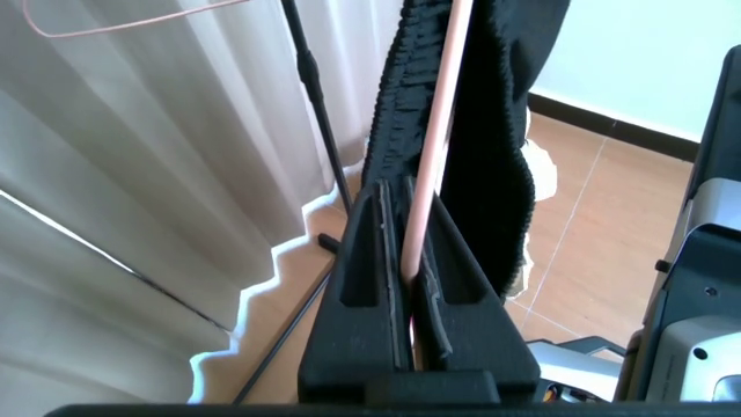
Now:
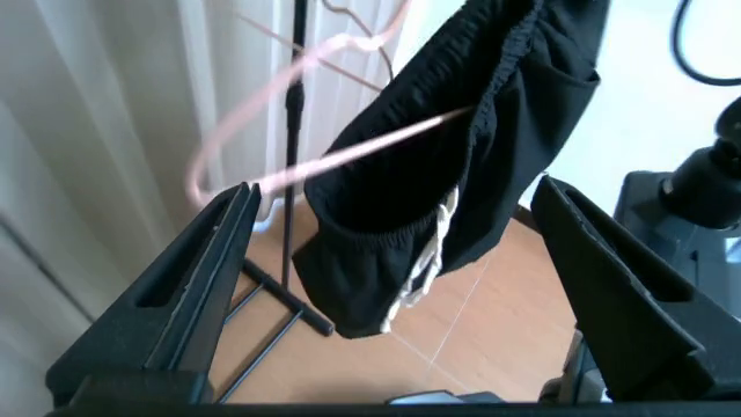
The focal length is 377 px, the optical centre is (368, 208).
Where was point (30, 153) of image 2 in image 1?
[103, 185]
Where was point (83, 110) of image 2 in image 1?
[132, 136]
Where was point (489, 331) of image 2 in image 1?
[593, 268]
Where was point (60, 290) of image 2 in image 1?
[167, 294]
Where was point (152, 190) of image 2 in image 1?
[217, 192]
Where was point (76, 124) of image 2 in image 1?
[130, 150]
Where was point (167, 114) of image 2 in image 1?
[206, 119]
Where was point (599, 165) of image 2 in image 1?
[714, 43]
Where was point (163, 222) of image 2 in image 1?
[237, 219]
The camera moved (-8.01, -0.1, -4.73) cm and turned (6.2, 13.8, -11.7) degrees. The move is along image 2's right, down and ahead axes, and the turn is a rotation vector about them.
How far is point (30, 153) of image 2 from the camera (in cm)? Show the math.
In image 1: (103, 185)
Lens distortion: small
With the camera's turn undone = (103, 185) rotated by (-6.2, -13.8, 11.7) degrees = (-50, 149)
Disparity in x = -50 − 30 = -80 px
Pixels from centre = -50 − 368 = -418 px
Depth = (focal length × move right − pixels from centre × move ahead) ÷ disparity = (377 × (-8.01) − (-418) × (-4.73)) ÷ (-80) = (-3019.77 − 1977.14) ÷ (-80) = -4996.91 ÷ (-80) = 62.5 cm
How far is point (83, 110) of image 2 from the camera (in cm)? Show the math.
In image 1: (132, 136)
Lens distortion: small
With the camera's turn undone = (132, 136) rotated by (-6.2, -13.8, 11.7) degrees = (10, 103)
Disparity in x = 10 − 83 = -73 px
Pixels from centre = 10 − 368 = -358 px
Depth = (focal length × move right − pixels from centre × move ahead) ÷ disparity = (377 × (-8.01) − (-358) × (-4.73)) ÷ (-73) = (-3019.77 − 1693.34) ÷ (-73) = -4713.11 ÷ (-73) = 64.6 cm
